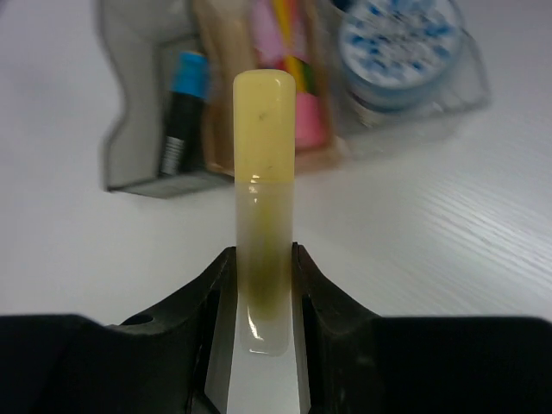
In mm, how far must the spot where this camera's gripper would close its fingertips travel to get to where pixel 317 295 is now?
61

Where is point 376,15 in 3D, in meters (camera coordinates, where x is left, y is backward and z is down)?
(-0.055, -0.187, -0.108)

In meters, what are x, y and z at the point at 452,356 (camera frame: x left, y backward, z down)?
(-0.016, -0.031, 0.014)

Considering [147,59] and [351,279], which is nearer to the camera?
[351,279]

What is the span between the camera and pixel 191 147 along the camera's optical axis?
27.2 centimetres

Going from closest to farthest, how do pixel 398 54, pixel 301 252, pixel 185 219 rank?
pixel 301 252 → pixel 398 54 → pixel 185 219

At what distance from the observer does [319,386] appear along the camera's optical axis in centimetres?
6.1

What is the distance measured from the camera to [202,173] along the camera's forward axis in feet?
0.75

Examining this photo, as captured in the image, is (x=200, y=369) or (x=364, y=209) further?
(x=364, y=209)

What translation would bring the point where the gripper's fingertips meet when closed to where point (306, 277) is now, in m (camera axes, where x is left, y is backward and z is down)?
(-0.014, 0.045, 0.001)

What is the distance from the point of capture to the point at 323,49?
227 millimetres

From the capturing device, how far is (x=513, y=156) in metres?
0.22

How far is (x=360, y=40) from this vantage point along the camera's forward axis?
18.7 cm

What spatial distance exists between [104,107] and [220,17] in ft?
0.46

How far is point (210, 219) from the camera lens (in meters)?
0.28

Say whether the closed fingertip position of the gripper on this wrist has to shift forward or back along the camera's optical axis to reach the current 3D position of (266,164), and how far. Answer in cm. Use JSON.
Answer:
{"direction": "back", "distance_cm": 2.4}

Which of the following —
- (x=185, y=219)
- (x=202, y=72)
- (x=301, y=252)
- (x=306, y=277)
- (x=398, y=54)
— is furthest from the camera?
(x=185, y=219)

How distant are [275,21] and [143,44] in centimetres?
13.6

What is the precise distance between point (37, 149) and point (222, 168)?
0.25m

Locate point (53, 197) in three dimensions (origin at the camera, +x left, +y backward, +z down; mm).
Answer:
(220, -331, -12)

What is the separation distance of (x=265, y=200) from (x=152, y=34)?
253 millimetres

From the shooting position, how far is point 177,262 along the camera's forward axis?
28.4 centimetres

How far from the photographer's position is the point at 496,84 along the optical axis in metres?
0.23

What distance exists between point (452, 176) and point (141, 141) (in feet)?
0.79

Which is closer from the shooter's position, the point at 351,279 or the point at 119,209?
the point at 351,279

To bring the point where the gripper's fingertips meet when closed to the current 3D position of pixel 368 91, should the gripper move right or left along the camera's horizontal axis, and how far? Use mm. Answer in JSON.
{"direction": "right", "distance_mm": 56}

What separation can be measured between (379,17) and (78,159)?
0.959 ft
